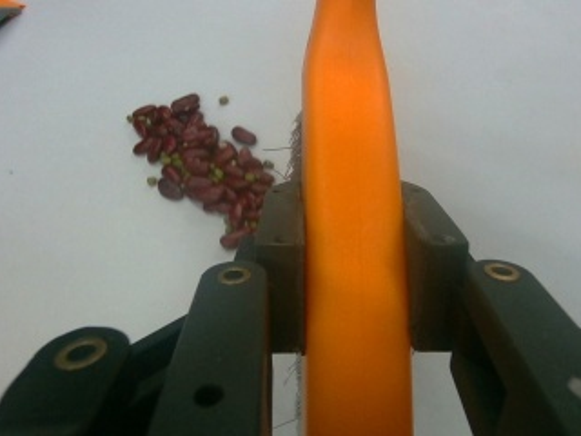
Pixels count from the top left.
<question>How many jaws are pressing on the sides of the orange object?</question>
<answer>Two jaws</answer>
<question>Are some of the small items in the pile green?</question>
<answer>Yes, a few small green pieces are mixed in and scattered around the pile.</answer>
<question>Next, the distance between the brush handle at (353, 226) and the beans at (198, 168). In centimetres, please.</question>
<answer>16</answer>
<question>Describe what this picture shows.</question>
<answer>A dark gripper holds an orange brush over a white surface, with a pile of dark red beans and small green ones beside it.</answer>
